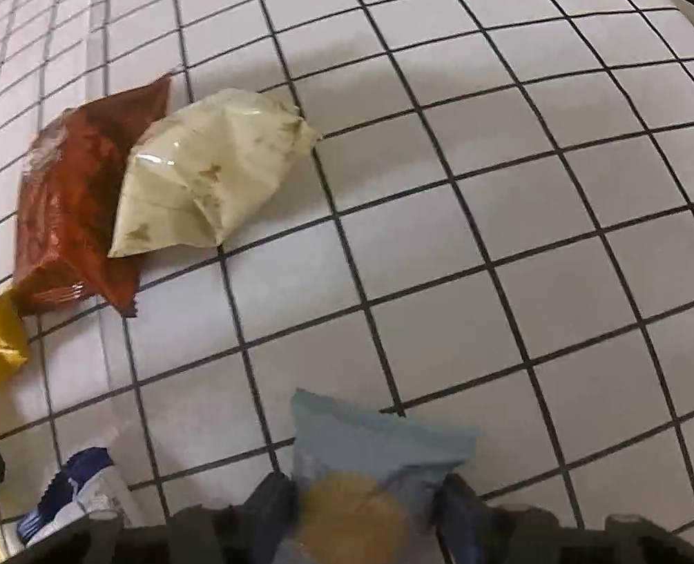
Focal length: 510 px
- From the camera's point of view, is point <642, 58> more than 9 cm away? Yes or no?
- Yes
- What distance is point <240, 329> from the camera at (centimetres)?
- 18.7 cm or so.
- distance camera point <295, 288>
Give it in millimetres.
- It's about 189 mm away.
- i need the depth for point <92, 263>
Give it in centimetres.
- That's 16.6 cm.
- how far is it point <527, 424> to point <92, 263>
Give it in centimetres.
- Looks like 16.0 cm.
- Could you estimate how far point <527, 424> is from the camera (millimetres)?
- It's about 160 mm away.
